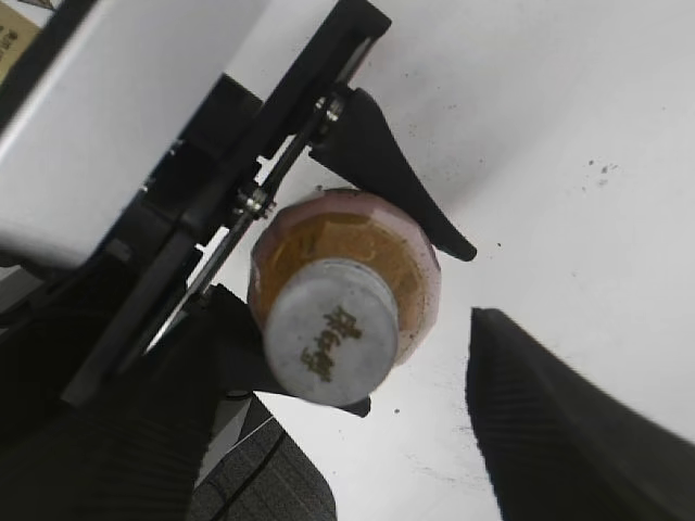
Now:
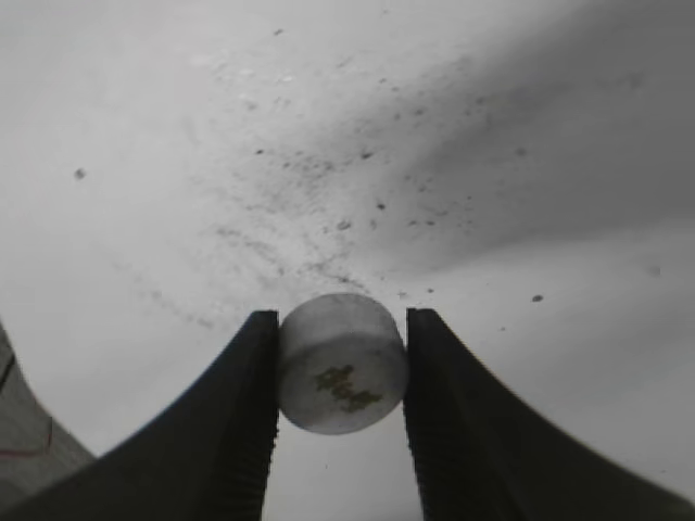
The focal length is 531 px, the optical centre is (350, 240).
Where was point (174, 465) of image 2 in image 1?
on the gripper
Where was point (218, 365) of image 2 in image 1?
on the gripper
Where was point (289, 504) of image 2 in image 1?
out of view
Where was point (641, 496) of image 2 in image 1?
on the gripper
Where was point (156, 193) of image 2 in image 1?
[430, 420]
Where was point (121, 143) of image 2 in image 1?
[416, 399]
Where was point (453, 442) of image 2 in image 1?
on the gripper
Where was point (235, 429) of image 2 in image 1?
on the gripper
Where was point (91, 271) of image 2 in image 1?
[389, 466]
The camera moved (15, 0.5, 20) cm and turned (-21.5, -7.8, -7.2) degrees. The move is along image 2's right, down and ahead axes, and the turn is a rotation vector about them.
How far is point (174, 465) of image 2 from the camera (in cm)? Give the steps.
Match in image 1: it moves with the camera, so can't triangulate
Depth by eye ≈ 6.6 cm
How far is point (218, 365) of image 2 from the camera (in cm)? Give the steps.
Match in image 1: it moves with the camera, so can't triangulate
Depth by eye ≈ 9.3 cm
